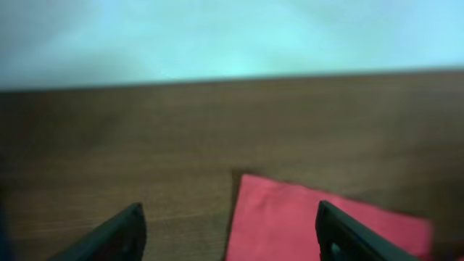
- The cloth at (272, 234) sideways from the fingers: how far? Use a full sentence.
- Laterally, the cloth at (272, 234) lies away from the gripper tips by 4.1 cm to the right.
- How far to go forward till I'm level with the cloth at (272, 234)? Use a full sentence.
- Depth-wise, along the approach, the cloth at (272, 234) lies in front of the fingers by 9.6 cm.
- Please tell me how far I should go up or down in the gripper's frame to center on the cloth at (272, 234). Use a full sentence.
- In the gripper's frame, the vertical correction needed to align with the cloth at (272, 234) is 12.6 cm down.
